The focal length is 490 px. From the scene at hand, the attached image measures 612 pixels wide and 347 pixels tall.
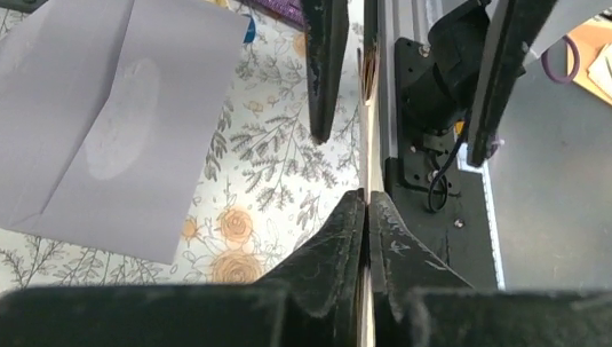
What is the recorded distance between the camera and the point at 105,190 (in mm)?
385

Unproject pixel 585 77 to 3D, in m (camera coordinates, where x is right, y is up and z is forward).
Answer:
(0.432, 0.148, 0.702)

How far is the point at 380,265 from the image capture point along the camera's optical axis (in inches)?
3.52

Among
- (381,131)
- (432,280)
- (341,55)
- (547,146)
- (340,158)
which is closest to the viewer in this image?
(432,280)

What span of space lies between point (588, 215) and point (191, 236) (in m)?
0.472

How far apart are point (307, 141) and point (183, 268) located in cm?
16.3

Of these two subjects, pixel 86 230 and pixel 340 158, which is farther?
pixel 340 158

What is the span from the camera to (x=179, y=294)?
36 millimetres

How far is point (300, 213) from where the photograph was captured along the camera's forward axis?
0.445 m

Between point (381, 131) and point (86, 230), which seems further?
point (381, 131)

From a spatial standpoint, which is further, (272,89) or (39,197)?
(272,89)

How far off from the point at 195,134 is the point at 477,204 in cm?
30.1

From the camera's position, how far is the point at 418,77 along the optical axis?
556mm

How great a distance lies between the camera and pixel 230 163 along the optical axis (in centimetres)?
44.3

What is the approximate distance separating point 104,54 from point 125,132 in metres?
0.066

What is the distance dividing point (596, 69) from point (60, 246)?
0.748 m

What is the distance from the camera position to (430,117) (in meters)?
0.506

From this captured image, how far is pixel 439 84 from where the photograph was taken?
0.480 meters

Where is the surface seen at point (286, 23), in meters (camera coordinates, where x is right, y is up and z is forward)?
(-0.020, 0.164, 0.536)

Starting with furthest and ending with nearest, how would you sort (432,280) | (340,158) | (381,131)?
(381,131), (340,158), (432,280)

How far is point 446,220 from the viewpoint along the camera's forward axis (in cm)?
49.4

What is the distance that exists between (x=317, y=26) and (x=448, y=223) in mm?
384

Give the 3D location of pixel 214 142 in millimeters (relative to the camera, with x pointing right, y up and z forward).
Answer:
(-78, 28, 446)
